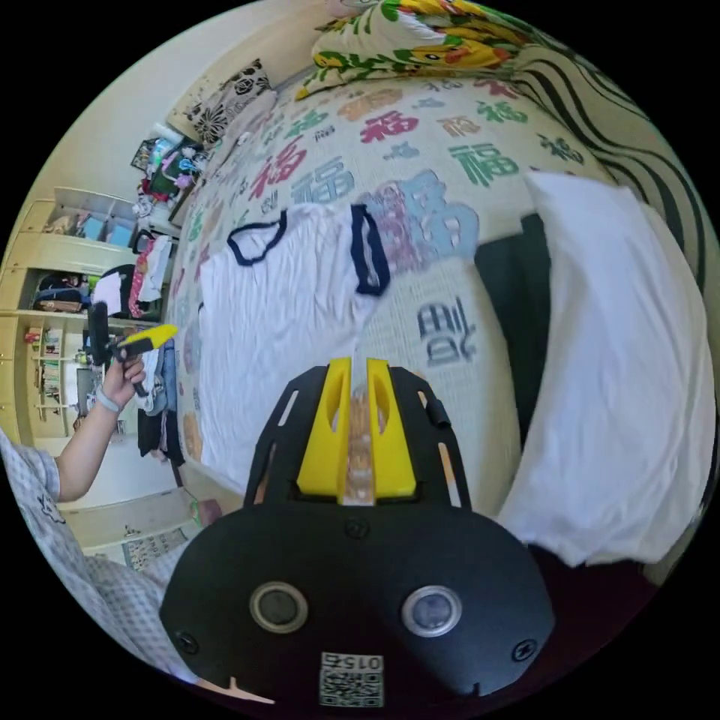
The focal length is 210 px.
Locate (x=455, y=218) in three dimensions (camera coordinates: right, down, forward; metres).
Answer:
(0.099, -0.152, 0.174)

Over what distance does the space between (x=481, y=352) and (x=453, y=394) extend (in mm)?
46

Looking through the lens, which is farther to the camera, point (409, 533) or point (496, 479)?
point (496, 479)

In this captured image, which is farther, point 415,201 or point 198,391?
point 198,391

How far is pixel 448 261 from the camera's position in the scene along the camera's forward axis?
0.586 feet

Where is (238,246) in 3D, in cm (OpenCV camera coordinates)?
(-24.2, -24.0, 34.3)

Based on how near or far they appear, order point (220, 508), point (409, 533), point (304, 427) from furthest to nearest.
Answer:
point (220, 508), point (304, 427), point (409, 533)

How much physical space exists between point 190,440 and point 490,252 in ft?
2.428

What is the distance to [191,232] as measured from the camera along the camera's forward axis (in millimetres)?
559

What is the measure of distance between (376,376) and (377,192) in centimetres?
24.5

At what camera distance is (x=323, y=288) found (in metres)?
0.241

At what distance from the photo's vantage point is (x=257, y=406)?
29.8 cm

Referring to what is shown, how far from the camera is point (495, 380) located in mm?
163

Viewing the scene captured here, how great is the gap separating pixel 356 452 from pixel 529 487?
16.8cm

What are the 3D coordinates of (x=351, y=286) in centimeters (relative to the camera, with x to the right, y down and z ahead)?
(-0.9, -8.9, 22.4)

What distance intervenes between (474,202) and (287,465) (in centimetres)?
27.2

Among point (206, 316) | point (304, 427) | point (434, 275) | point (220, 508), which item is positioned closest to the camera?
point (304, 427)

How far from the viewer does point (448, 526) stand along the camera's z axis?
0.141ft

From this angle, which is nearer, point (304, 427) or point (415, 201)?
point (304, 427)

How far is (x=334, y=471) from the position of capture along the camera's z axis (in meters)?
0.063

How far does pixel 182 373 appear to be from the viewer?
0.483 metres

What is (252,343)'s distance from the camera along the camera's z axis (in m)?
0.305

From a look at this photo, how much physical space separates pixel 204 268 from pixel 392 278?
50.4cm
